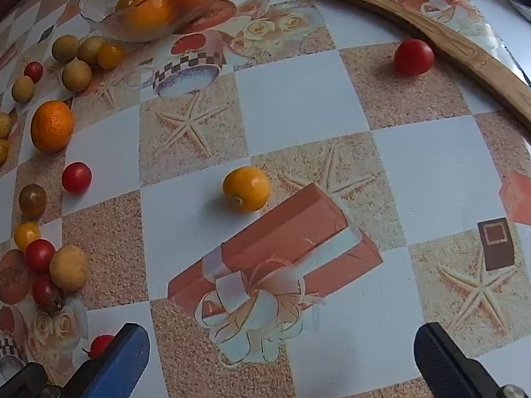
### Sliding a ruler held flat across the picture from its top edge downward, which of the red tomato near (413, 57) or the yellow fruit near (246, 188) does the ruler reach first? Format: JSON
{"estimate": "the red tomato"}

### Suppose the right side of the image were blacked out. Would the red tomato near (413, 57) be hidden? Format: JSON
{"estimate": "yes"}

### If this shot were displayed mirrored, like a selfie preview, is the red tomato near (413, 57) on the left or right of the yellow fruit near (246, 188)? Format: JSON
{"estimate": "left"}

